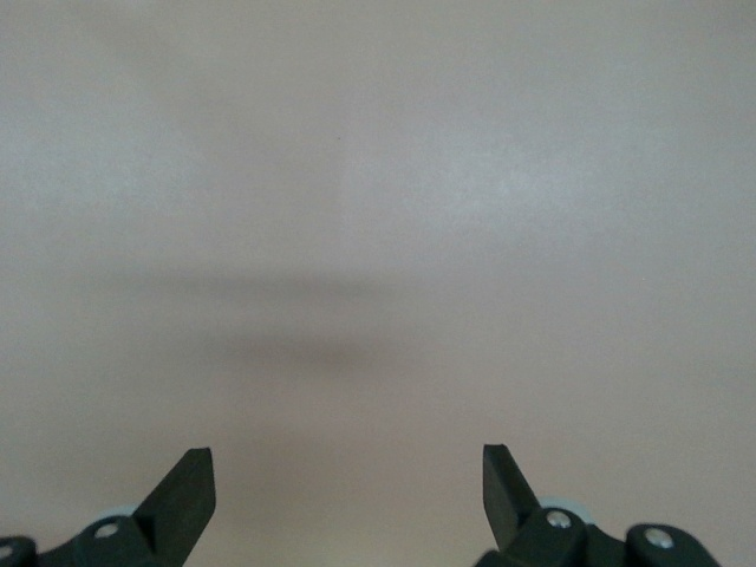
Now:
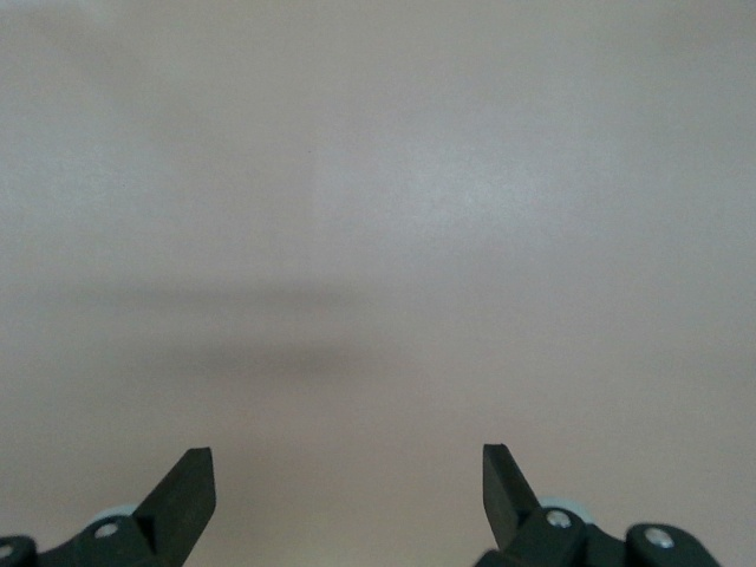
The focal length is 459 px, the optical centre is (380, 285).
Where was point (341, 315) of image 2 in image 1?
[368, 308]
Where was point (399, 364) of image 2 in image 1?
[426, 360]
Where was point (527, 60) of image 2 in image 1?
[571, 42]
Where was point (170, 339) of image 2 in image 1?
[196, 326]
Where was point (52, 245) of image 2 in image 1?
[85, 229]
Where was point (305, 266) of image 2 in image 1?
[332, 256]
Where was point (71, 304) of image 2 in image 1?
[102, 288]
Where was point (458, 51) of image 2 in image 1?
[497, 32]
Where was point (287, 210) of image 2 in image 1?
[315, 199]
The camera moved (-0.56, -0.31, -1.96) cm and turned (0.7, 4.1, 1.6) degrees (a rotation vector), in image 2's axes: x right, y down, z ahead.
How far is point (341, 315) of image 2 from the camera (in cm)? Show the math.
In image 1: (368, 308)
Lens distortion: small
Corrected for the turn = (368, 308) rotated by (-0.7, -4.1, -1.6) degrees = (336, 315)
Disparity in x = 336 − 341 = -5 px, too small to triangulate
Depth by eye ≈ 61.5 cm
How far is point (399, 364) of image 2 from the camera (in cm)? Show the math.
In image 1: (426, 360)
Lens distortion: small
Corrected for the turn = (426, 360) rotated by (-0.7, -4.1, -1.6) degrees = (395, 365)
Disparity in x = 395 − 399 = -4 px, too small to triangulate
Depth by eye ≈ 62.4 cm
